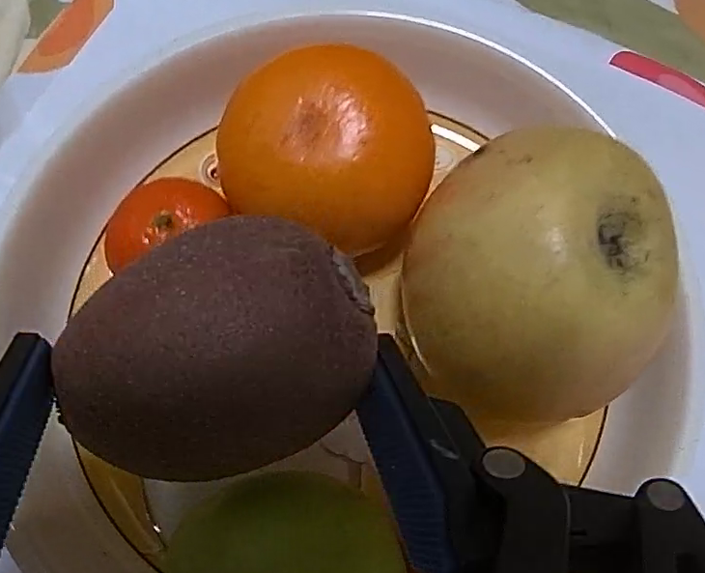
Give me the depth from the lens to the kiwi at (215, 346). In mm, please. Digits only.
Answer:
96
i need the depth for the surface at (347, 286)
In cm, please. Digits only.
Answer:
10.9
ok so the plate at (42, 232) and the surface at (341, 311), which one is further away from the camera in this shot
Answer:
plate at (42, 232)
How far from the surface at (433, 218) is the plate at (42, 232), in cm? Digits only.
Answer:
10.7
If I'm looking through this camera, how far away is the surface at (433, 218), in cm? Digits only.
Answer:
13.3
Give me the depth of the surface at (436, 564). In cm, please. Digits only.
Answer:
7.5
